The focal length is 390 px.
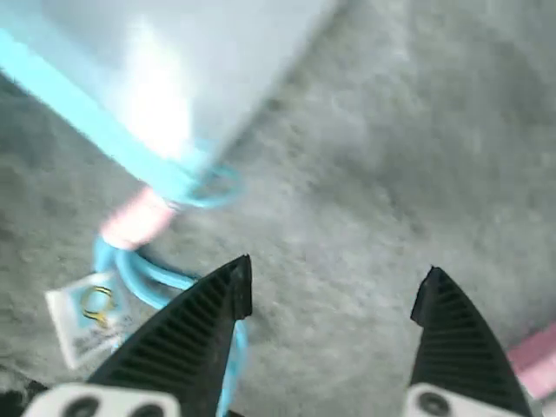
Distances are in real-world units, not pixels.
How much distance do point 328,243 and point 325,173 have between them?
0.032 meters

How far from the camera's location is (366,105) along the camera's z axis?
5.28 inches

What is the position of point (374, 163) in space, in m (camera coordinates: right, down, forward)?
(0.033, -0.017, 0.144)

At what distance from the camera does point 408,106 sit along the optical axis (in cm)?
13.4

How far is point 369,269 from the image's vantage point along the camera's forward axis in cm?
16.7

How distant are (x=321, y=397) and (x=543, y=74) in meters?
0.176

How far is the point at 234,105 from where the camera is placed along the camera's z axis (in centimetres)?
13.4

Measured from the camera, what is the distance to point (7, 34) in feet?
0.404

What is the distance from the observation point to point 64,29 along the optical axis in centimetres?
12.3

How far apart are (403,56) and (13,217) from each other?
0.159 meters

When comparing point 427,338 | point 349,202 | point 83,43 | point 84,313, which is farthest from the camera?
point 84,313

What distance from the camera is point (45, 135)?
14.0 centimetres

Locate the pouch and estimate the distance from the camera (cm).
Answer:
(166, 69), 12.9 cm

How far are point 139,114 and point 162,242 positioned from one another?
0.054m

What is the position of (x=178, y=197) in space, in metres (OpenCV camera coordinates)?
(-0.041, -0.004, 0.148)

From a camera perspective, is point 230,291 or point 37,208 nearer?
point 230,291

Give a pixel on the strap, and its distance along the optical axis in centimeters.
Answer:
(142,272), 16.5 centimeters

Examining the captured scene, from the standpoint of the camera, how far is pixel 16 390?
204 millimetres
